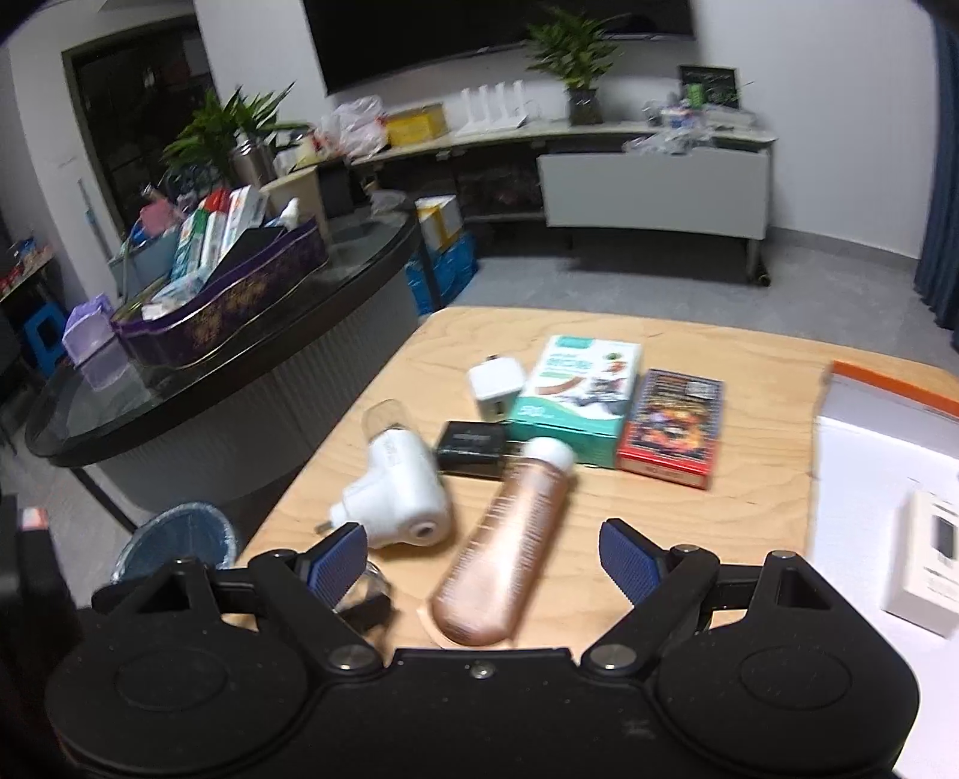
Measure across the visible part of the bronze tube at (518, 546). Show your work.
True span ≈ 4.2 cm
Edges: (476, 528), (547, 559)
Span in pixels = √((547 - 476)² + (559 - 528)²) = 77 px
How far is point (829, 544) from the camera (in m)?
0.194
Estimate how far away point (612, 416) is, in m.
0.265
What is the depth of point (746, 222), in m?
0.917
